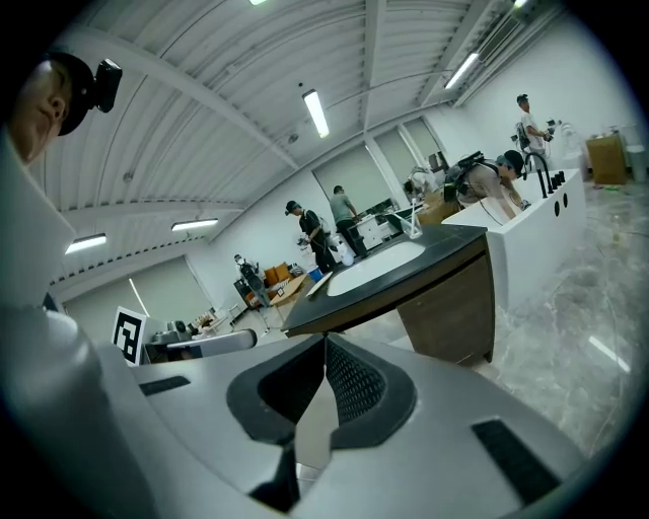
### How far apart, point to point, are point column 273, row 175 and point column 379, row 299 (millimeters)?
4153 millimeters

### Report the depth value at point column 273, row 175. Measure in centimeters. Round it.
358 centimeters

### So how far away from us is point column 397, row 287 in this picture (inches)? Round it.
17 inches

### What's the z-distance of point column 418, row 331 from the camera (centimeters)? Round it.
47 centimeters

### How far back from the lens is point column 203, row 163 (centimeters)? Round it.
179 centimeters

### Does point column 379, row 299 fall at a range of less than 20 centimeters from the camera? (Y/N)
N

